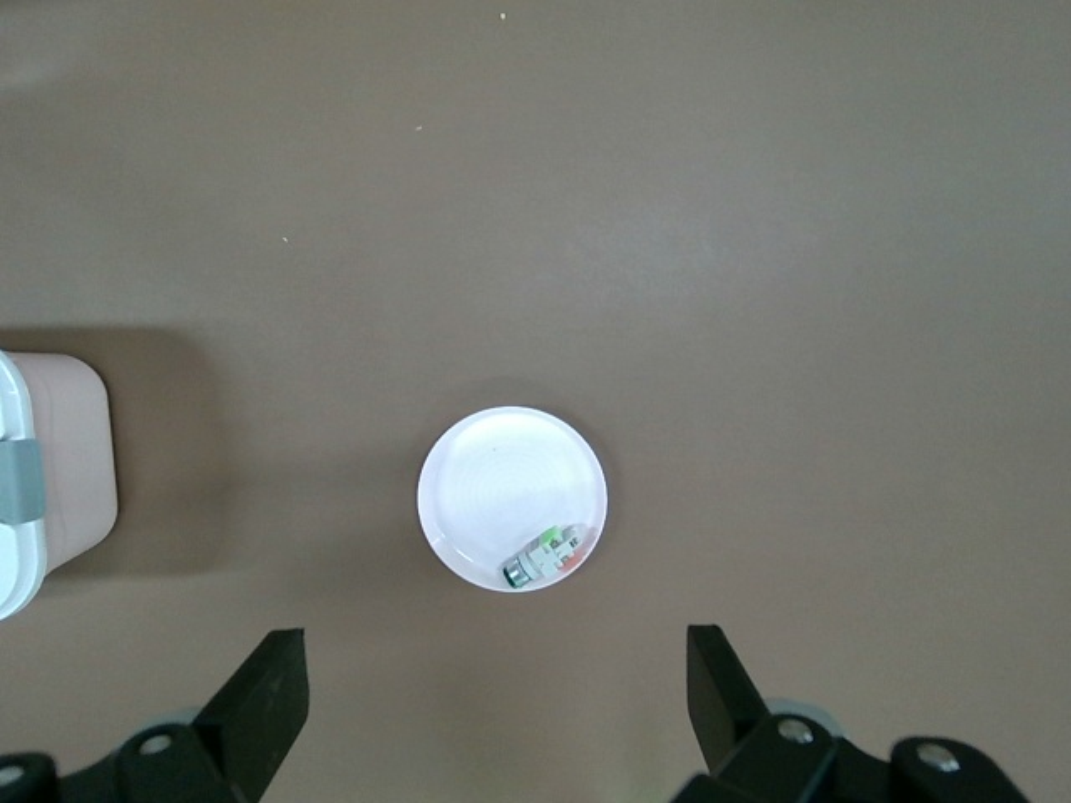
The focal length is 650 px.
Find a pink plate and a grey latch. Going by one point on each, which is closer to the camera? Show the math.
Pink plate: pixel (502, 477), depth ≈ 64.5 cm
Grey latch: pixel (20, 480), depth ≈ 50.0 cm
Comparison: 50.0 < 64.5
Closer: grey latch
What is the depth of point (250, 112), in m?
0.616
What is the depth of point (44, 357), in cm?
59.0
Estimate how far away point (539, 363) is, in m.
0.634
